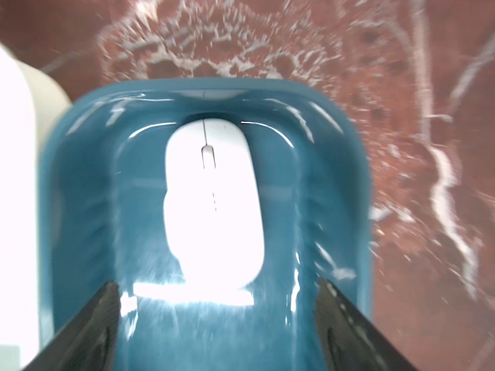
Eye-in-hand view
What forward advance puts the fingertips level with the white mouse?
7 cm
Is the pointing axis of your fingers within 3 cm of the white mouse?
yes
